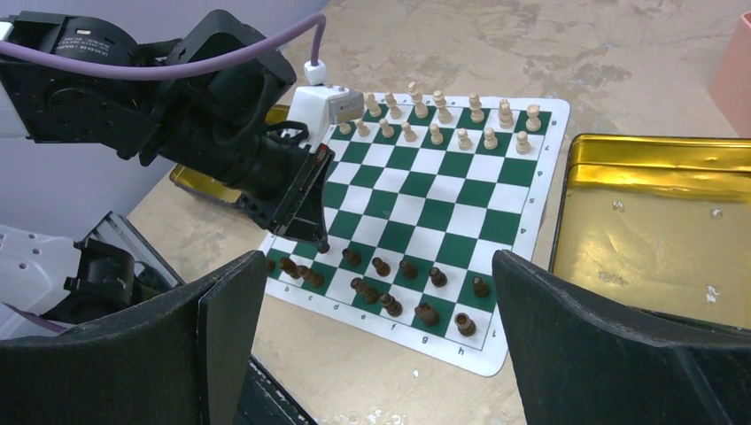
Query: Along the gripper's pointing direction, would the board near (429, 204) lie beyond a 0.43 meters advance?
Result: No
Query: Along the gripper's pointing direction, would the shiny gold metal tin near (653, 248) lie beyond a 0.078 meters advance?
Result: Yes
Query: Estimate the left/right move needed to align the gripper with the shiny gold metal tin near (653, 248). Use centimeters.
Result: Right: 24.9 centimeters
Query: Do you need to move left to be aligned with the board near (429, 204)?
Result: No
